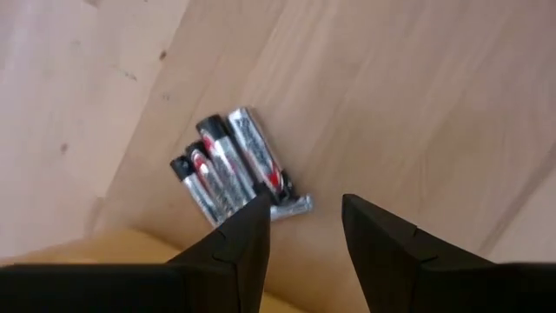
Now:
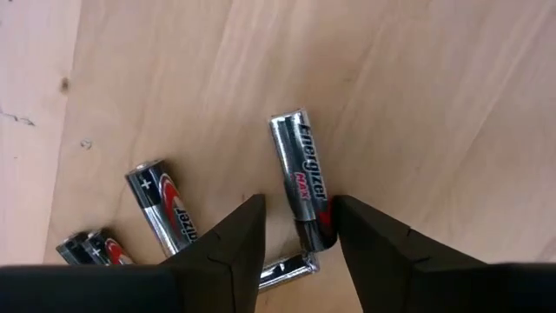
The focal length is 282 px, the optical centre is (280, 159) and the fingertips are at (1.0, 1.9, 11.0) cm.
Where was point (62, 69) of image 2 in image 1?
[164, 45]
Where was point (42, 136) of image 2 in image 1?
[138, 88]
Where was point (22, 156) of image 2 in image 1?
[121, 99]
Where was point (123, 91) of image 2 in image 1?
[199, 64]
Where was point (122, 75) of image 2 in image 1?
[200, 53]
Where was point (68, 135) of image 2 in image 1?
[156, 88]
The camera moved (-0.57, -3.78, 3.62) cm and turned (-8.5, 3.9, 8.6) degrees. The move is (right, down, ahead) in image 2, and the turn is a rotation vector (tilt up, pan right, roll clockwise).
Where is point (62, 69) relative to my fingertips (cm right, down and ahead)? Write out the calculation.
Match in image 1: (164, 45)
Lens distortion: small
Without the rotation = (164, 45) rotated by (8.5, -3.9, -8.6) degrees = (110, 11)
Disparity in y = 11 - 69 = -58 px
Pixels from centre = 11 - 159 = -148 px
Depth = (focal length * move down - pixels from centre * move ahead) / disparity = (282 * (-3.78) - (-148) * 3.62) / (-58) = (-1065.96 - (-535.76)) / (-58) = -530.2 / (-58) = 9.1 cm
Right of the camera = (x - centre x) * depth / focal length = (62 - 280) * 9.1 / 282 = -7.0 cm
Down from the camera = (y - centre y) * depth / focal length = (69 - 159) * 9.1 / 282 = -2.9 cm
From the fingertips = (right, down, depth) - fingertips = (-7.0, -2.9, 9.1) - (1.0, 1.9, 11.0) = (-8.0, -4.8, -1.9) cm
Would the fingertips close on that exact spot? no
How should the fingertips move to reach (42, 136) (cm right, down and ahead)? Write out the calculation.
Match in image 1: (138, 88)
Lens distortion: small
Without the rotation = (138, 88) rotated by (8.5, -3.9, -8.6) degrees = (93, 64)
Disparity in y = 64 - 136 = -72 px
Pixels from centre = 64 - 159 = -95 px
Depth = (focal length * move down - pixels from centre * move ahead) / disparity = (282 * (-3.78) - (-95) * 3.62) / (-72) = (-1065.96 - (-343.9)) / (-72) = -722.06 / (-72) = 10.0 cm
Right of the camera ≈ -8.6 cm
Down from the camera ≈ -0.8 cm
From the fingertips = (right, down, depth) - fingertips = (-8.6, -0.8, 10.0) - (1.0, 1.9, 11.0) = (-9.6, -2.7, -1.0) cm
Would the fingertips close on that exact spot? no
